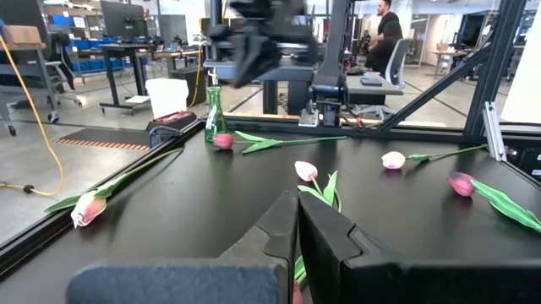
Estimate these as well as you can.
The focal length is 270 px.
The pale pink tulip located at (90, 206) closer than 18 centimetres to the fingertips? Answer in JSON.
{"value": false}
